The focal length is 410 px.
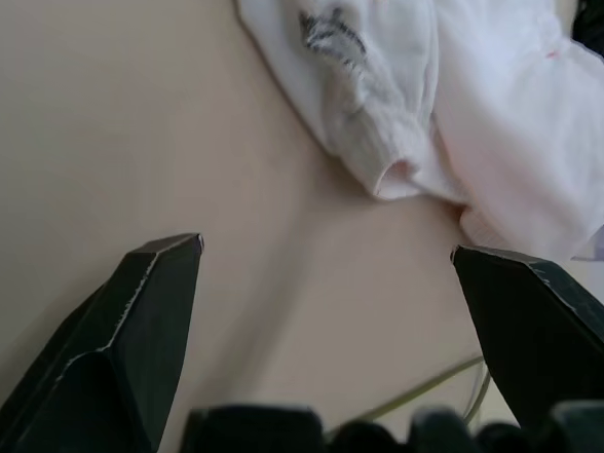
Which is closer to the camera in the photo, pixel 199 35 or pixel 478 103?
pixel 199 35

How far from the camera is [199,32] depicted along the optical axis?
0.117 meters

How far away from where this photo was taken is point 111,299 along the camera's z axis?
0.212 feet

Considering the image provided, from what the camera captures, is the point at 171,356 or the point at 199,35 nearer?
the point at 171,356

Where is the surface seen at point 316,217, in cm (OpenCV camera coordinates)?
(0.6, -0.4, 15.8)

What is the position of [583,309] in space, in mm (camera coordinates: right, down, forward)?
(44, 13, 63)

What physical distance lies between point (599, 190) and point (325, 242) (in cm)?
16.1

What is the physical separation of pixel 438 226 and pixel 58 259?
0.200 metres

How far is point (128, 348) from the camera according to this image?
0.200 ft

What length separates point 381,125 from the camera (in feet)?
0.523

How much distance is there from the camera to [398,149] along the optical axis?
164mm

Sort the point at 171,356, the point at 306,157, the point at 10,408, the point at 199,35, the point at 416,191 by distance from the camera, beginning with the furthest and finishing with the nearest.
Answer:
the point at 416,191
the point at 306,157
the point at 199,35
the point at 171,356
the point at 10,408

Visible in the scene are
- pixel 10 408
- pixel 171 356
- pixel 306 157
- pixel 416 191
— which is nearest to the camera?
pixel 10 408

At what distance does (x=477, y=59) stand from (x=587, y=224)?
114 millimetres

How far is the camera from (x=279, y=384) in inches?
5.75

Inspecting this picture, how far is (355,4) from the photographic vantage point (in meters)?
0.145

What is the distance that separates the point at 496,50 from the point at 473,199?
0.078m

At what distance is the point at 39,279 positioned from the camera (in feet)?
0.296

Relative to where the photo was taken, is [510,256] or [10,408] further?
[510,256]

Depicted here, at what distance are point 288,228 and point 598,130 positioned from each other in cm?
17.9

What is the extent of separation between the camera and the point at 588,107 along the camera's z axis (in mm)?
211

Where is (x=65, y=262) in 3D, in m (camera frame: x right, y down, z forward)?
(-0.055, 0.008, 0.094)

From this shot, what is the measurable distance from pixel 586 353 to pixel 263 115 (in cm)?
10.9
